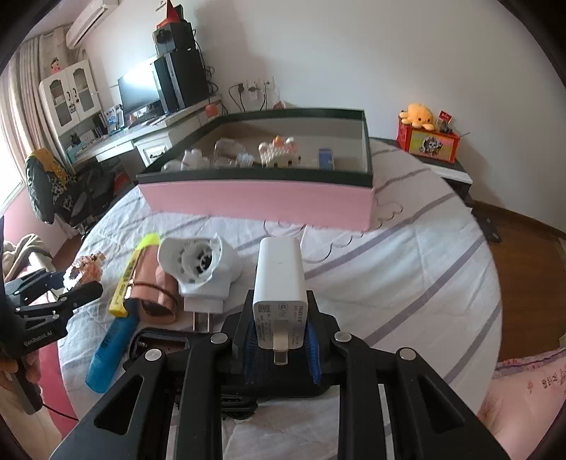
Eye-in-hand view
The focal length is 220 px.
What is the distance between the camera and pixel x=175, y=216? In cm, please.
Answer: About 25.1 cm
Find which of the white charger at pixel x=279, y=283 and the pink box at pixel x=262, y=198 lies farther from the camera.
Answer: The pink box
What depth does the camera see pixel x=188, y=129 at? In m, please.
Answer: About 0.981 m
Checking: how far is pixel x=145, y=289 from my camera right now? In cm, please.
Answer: About 13.2 cm
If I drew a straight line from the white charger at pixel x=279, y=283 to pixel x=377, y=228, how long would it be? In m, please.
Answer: About 0.136 m
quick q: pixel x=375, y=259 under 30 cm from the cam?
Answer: Yes
